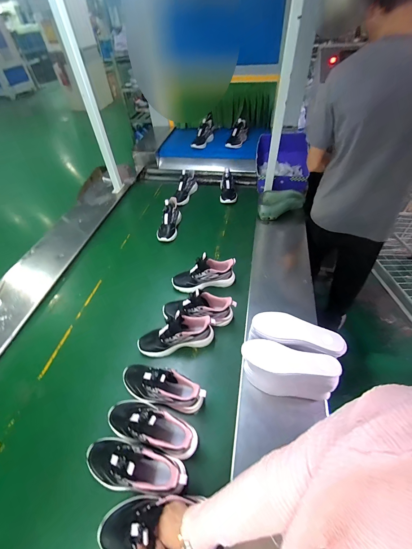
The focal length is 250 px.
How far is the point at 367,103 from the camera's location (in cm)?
75.4

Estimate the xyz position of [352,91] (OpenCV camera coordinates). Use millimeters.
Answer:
(433, -543, 740)

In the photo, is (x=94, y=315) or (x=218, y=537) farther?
(x=94, y=315)

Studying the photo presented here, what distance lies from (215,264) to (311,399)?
0.531 metres

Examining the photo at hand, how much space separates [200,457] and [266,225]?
968 millimetres

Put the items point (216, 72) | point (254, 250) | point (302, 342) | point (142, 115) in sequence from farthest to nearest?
point (142, 115)
point (216, 72)
point (254, 250)
point (302, 342)

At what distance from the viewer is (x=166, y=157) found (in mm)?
1678

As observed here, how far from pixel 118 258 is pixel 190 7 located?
1.657m

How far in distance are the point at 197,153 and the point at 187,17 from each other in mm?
817

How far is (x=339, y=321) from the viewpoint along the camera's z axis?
4.919 feet

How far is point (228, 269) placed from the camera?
3.095 ft

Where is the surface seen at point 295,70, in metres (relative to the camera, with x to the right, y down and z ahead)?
(0.584, -1.330, 1.629)

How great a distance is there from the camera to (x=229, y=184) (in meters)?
1.351

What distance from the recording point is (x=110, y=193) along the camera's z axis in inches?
58.05

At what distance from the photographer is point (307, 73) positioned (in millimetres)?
1550

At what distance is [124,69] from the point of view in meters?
1.958

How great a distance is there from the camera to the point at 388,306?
1480mm

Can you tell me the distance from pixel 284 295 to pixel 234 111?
4.233 feet

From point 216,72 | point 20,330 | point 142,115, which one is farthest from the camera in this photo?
point 142,115

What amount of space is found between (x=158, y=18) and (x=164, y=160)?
923 millimetres

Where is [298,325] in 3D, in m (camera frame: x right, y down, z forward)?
(0.243, 0.135, 0.658)

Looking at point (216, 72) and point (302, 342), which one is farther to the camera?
point (216, 72)

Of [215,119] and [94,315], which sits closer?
[94,315]
